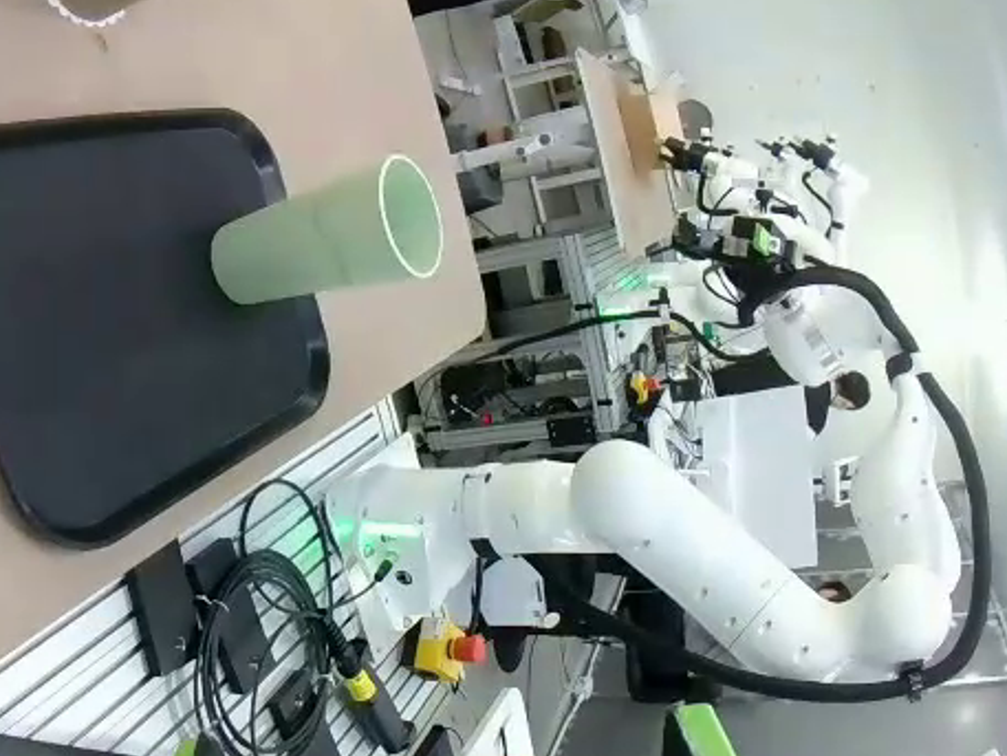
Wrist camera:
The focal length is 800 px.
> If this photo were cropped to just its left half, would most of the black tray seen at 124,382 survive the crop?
yes
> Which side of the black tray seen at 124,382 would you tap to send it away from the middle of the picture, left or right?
right
